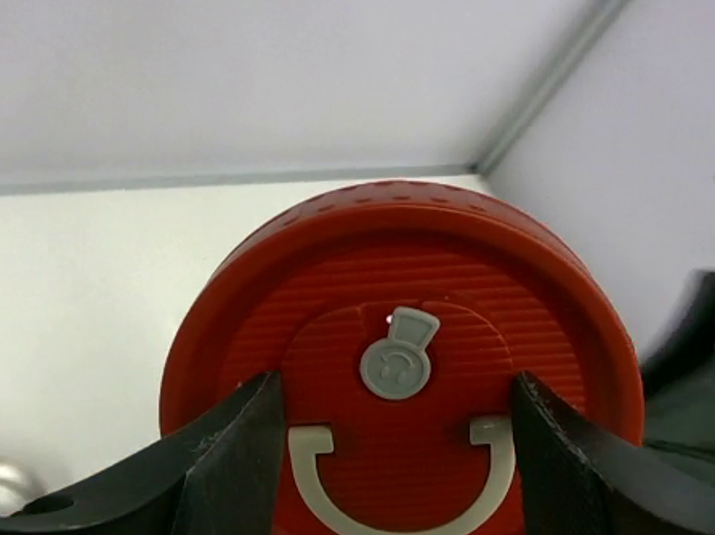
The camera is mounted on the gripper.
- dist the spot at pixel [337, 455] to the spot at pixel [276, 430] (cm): 1.9
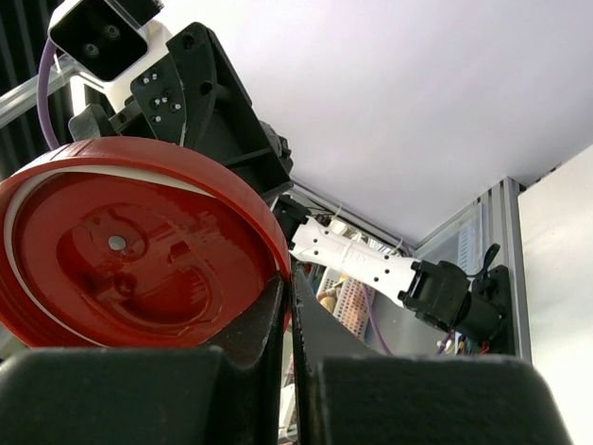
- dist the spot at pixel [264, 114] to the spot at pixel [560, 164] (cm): 55.7
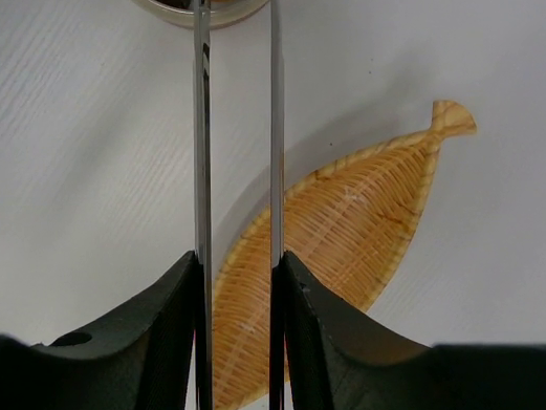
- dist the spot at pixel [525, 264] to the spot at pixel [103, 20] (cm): 36.1
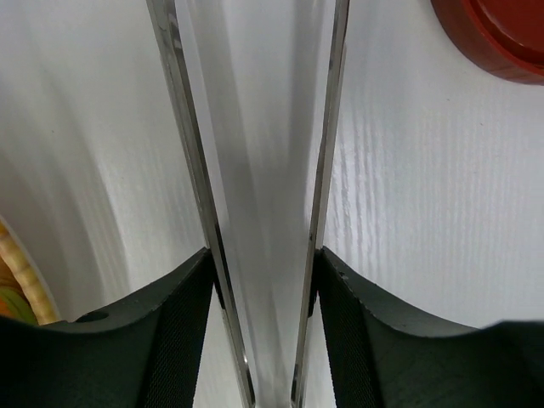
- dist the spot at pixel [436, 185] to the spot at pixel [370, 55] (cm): 6.4
